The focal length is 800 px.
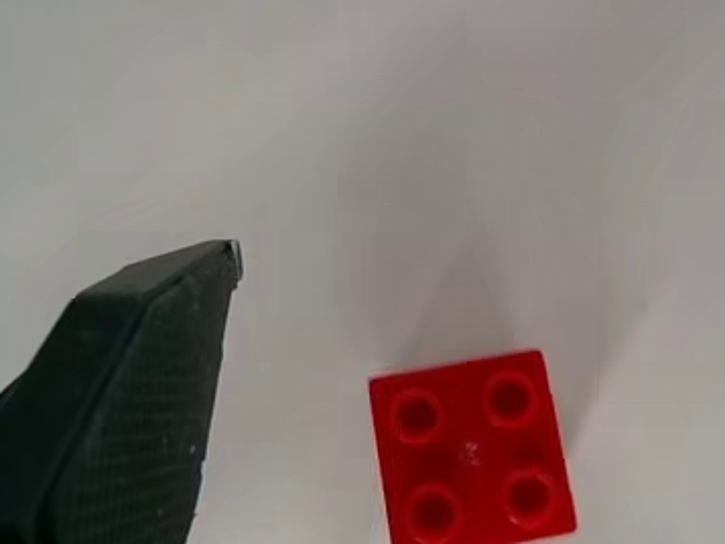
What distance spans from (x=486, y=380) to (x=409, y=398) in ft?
0.046

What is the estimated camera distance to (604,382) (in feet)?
0.545

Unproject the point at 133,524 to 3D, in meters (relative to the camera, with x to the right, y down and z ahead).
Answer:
(-0.020, 0.022, 0.074)

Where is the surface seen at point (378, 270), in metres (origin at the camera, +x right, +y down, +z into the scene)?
(0.004, 0.000, 0.182)

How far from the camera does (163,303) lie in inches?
3.20

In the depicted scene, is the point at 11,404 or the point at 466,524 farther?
the point at 466,524

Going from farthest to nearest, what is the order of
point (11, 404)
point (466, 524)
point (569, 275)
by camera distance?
point (569, 275)
point (466, 524)
point (11, 404)

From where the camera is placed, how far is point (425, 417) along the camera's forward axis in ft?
0.467

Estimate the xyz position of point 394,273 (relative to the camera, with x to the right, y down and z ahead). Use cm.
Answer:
(0.7, 0.0, 18.1)

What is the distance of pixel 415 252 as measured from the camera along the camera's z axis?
0.183 metres

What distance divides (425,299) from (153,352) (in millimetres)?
106

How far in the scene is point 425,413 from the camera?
0.467 ft

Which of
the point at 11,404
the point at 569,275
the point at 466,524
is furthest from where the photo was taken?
the point at 569,275

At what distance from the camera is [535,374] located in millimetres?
141

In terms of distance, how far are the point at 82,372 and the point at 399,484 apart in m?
0.080

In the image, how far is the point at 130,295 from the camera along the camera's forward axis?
0.079 metres

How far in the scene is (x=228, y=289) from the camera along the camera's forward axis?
0.110 meters

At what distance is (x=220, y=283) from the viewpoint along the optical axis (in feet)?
0.339

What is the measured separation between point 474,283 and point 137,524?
0.116m

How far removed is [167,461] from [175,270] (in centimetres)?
2.0
